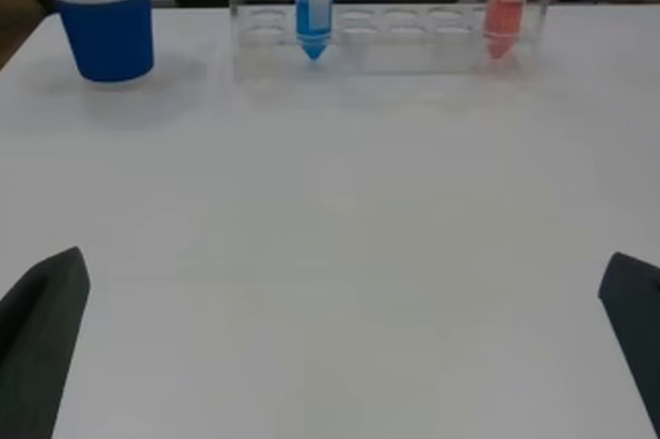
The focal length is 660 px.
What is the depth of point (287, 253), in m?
0.356
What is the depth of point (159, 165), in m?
0.420
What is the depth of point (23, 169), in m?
0.419
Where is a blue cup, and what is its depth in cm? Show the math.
Pixel: (94, 23)
Opposite edges: (59, 13), (151, 9)
Size in pixels = sqrt((151 - 59)^2 + (13 - 9)^2) = 92 px
True size: about 6.4 cm
Distance = focal length * true size / size in pixels = 660 * 6.4 / 92 = 45.9 cm
